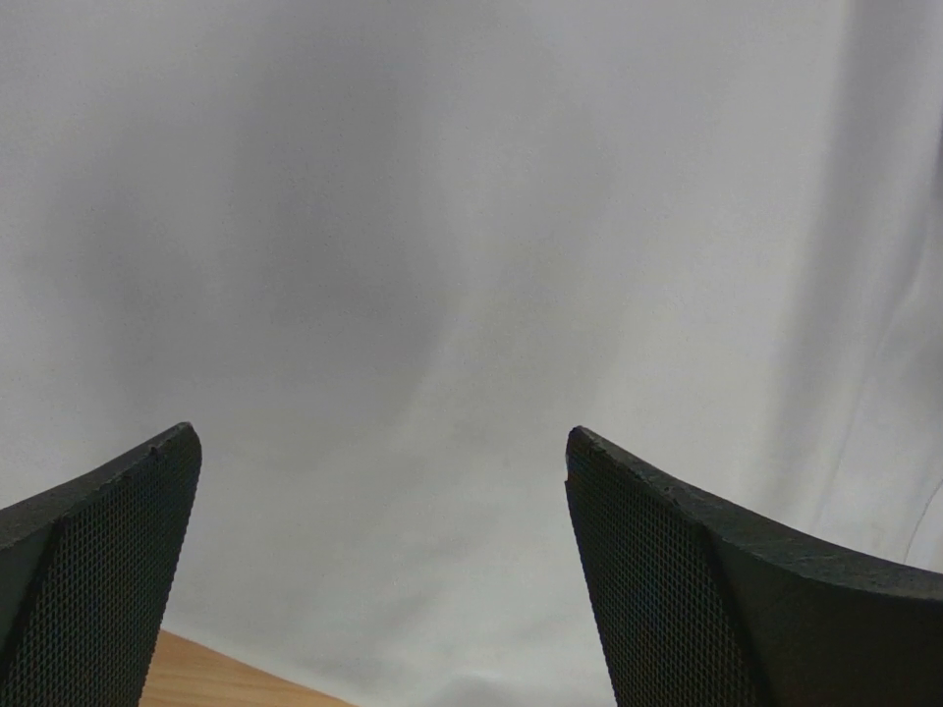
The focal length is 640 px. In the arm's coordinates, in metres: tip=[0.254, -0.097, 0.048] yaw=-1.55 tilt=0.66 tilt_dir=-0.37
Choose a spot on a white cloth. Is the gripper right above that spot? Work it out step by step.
White cloth: pixel (395, 234)
Where the gripper would land: (341, 387)
Error right in the image ≈ 0.016 m
Error up in the image ≈ 0.045 m
Image right, in the arm's axes = (cos(yaw), sin(yaw)) = (cos(-1.55), sin(-1.55)) = (0.021, -1.000)
Image up, in the arm's axes = (-sin(yaw), cos(yaw)) = (1.000, 0.021)
Move = error right * image right + error up * image up = 0.016 * (0.021, -1.000) + 0.045 * (1.000, 0.021) = (0.045, -0.015) m
New position = tip + move = (0.254, -0.097) + (0.045, -0.015) = (0.299, -0.112) m
Distance to move = sqrt(0.045^2 + (-0.015)^2) = 0.047 m
Lined up (within 0.02 m)? 0.047 >= 0.02, so no
